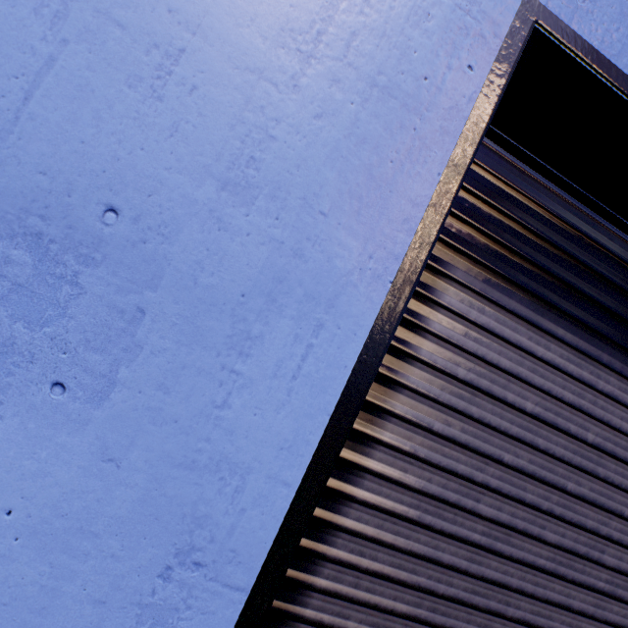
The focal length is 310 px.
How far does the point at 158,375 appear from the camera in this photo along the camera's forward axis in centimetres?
90

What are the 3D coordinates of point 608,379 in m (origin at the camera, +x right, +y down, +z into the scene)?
(1.55, 0.34, 1.65)

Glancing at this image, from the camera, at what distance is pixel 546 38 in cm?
115

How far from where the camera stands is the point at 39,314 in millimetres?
840

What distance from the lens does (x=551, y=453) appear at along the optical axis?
159 cm

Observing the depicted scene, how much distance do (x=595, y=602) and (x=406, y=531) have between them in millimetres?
1217

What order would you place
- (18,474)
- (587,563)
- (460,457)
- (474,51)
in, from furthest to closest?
(587,563) > (460,457) > (474,51) > (18,474)

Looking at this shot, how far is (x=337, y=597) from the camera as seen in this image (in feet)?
4.51

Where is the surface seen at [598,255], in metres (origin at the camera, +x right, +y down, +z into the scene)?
(1.47, -0.30, 1.62)

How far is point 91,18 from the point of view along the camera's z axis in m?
0.85

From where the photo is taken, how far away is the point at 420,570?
4.77ft

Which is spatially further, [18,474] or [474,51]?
[474,51]

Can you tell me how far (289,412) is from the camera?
0.98 meters

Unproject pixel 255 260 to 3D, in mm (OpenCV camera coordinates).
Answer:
(-177, -162, 951)

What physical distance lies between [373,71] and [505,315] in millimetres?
1194

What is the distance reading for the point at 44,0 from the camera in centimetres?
83

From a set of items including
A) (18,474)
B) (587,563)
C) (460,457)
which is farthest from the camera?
(587,563)

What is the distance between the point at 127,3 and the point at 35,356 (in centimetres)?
100

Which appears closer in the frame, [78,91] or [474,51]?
[78,91]

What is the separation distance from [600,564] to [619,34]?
97.3 inches

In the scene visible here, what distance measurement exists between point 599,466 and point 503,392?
73 cm

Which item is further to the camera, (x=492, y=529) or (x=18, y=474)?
(x=492, y=529)

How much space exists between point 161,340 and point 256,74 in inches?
33.1
